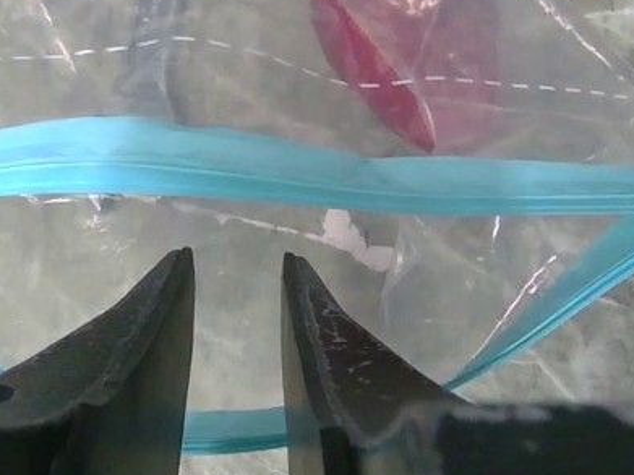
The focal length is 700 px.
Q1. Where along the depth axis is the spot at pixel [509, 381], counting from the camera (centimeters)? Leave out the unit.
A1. 20.9

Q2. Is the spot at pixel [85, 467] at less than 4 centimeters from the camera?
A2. No.

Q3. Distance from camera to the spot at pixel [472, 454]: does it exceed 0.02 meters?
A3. Yes.

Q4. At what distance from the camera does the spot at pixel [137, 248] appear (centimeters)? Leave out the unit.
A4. 25.0

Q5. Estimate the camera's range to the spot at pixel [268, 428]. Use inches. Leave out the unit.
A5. 8.6

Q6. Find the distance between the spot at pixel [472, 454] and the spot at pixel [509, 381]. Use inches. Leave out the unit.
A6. 7.3

